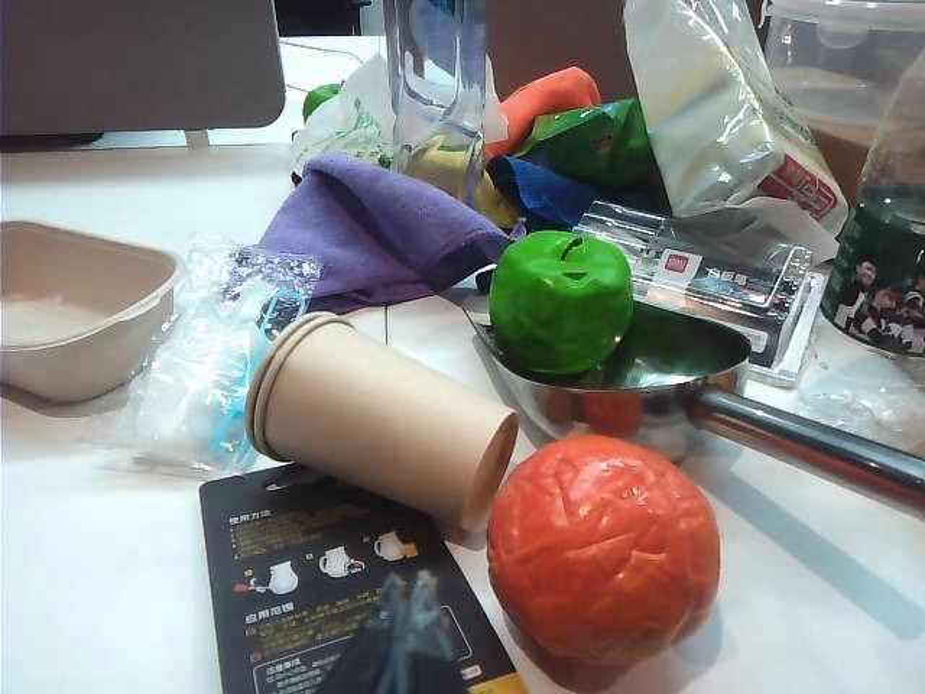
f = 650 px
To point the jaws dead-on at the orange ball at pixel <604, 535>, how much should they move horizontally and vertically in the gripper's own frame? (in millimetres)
47 millimetres right / 65 millimetres down

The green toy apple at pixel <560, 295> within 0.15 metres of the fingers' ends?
Nope

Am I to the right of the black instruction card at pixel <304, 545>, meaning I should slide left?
Yep

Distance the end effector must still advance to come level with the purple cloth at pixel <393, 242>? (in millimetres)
363 millimetres

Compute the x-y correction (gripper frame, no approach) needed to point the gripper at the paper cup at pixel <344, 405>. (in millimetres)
45 millimetres left / 69 millimetres down

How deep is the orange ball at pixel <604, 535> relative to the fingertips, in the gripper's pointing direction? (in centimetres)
8.1 centimetres

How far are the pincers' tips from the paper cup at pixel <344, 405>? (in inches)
6.9 inches

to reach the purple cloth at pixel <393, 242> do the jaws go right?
Nope

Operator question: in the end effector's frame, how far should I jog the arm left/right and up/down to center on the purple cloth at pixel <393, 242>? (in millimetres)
50 millimetres left / 74 millimetres down

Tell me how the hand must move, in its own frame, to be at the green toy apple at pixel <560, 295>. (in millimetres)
50 millimetres right / 59 millimetres down / 241 millimetres forward

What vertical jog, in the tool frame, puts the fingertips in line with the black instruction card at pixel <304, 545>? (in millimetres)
121 millimetres down

